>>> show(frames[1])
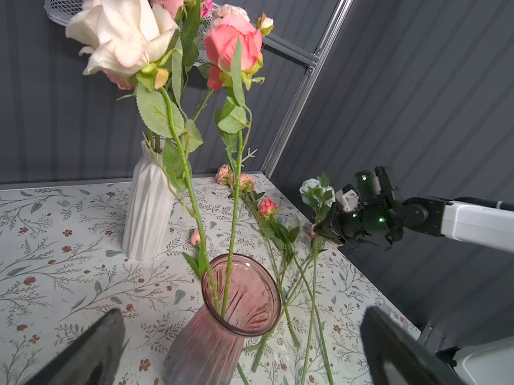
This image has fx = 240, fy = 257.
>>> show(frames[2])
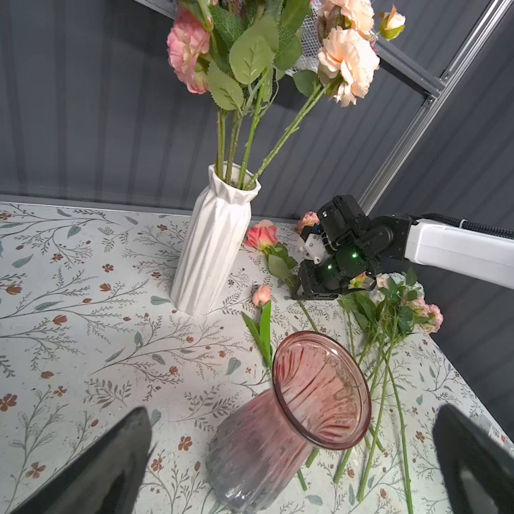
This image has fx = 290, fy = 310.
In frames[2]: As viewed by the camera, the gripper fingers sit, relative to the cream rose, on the left.
